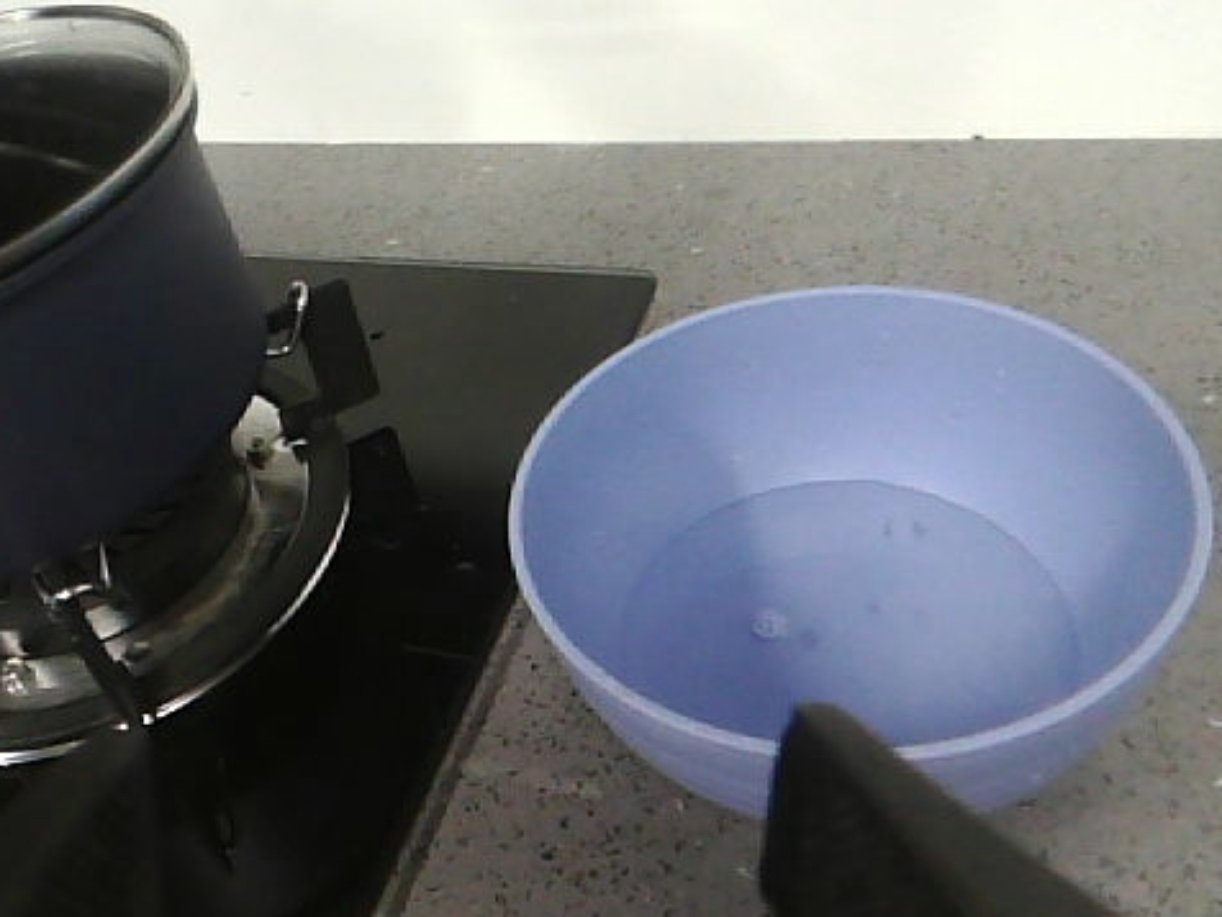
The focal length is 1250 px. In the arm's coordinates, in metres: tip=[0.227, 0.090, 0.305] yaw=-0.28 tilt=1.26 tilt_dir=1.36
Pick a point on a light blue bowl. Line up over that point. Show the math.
Light blue bowl: at (910, 509)
Spot straight below the gripper: below the image
Offset right in the image ≈ 0.085 m
Offset up in the image ≈ 0.169 m
Image right, in the arm's axes = (cos(yaw), sin(yaw)) = (cos(-0.28), sin(-0.28)) = (0.961, -0.276)
Image up, in the arm's axes = (-sin(yaw), cos(yaw)) = (0.276, 0.961)
Move = offset right × image right + offset up × image up = 0.085 × (0.961, -0.276) + 0.169 × (0.276, 0.961) = (0.128, 0.139) m
Target = tip + move = (0.227, 0.090) + (0.128, 0.139) = (0.355, 0.229) m
Length of the move = √(0.128² + 0.139²) = 0.189 m
Lined up before moving (within 0.02 m)? 0.189 ≥ 0.02, so no
